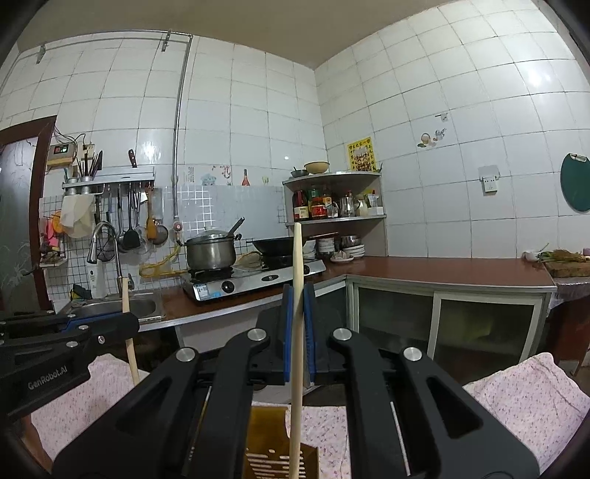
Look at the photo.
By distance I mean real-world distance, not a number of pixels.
line length the spot at [353, 244] to the spot at [236, 153]: 3.6 feet
sensor-to-spot at [236, 153] distance: 4.9 feet
the spot at [353, 244] behind the spot at [180, 177] (depth): 1.6 feet
far object the spot at [328, 94] vs the spot at [473, 254]: the spot at [328, 94]
